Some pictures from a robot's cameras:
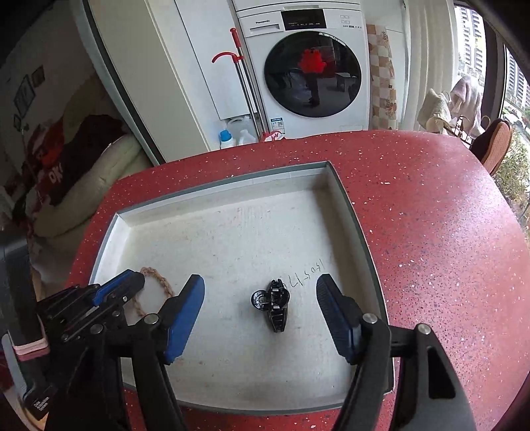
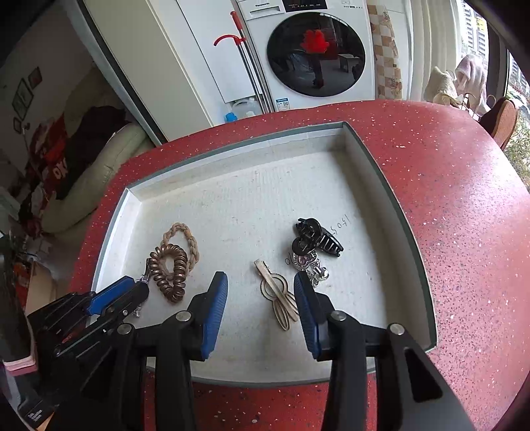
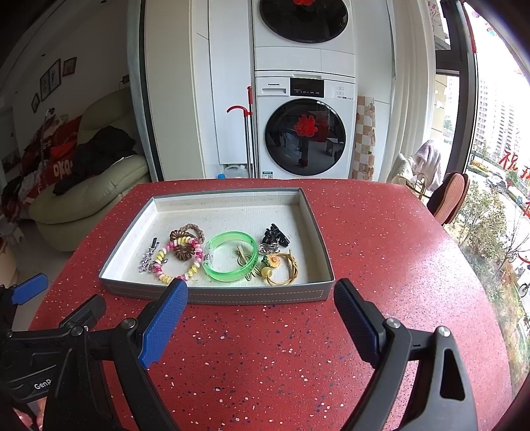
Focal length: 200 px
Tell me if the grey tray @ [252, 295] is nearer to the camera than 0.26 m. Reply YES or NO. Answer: YES
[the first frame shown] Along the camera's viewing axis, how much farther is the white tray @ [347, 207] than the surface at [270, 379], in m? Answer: My estimate is 0.040 m.
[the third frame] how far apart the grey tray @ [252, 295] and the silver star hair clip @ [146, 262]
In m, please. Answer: roughly 0.171 m
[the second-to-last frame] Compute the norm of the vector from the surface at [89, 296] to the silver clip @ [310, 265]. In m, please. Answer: About 0.193 m, straight-line.
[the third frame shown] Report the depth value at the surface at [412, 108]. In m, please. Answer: It's roughly 0.698 m from the lens.
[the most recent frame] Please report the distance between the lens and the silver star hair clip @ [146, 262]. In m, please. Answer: Roughly 0.264 m.
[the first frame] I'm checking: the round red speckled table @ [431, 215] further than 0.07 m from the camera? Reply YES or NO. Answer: YES
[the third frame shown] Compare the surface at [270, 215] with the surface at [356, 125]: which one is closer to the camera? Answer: I'd say the surface at [270, 215].
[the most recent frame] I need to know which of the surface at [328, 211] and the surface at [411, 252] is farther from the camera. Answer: The more distant is the surface at [328, 211].
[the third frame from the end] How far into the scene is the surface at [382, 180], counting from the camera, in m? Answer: Roughly 0.211 m from the viewpoint.
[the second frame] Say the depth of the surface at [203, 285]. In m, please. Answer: Roughly 0.164 m from the viewpoint.
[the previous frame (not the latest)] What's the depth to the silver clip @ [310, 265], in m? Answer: Roughly 0.142 m from the viewpoint.
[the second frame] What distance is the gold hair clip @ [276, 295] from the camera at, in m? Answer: I'd estimate 0.140 m.
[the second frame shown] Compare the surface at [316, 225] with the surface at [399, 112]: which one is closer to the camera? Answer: The surface at [316, 225].
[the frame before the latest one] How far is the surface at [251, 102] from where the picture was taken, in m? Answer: Estimated at 1.009 m.
